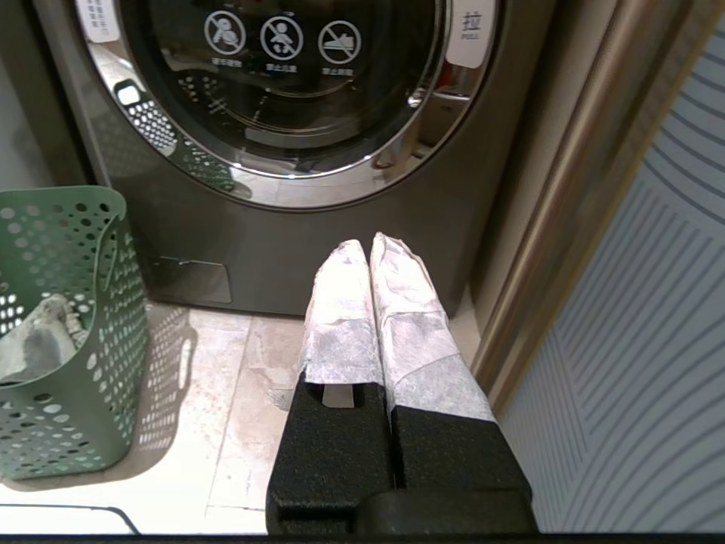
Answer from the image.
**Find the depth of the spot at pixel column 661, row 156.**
About 0.325 metres from the camera.

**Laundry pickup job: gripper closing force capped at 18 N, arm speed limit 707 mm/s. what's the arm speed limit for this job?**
707 mm/s

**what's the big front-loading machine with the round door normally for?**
washing or drying clothes

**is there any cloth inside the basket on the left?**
Yes, there's a pale piece of cloth in it.

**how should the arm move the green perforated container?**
Grip it by the rim or handle opening and keep it upright so the contents don't fall out.

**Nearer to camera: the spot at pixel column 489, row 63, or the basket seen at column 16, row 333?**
Pretty sure it's the spot at pixel column 489, row 63.

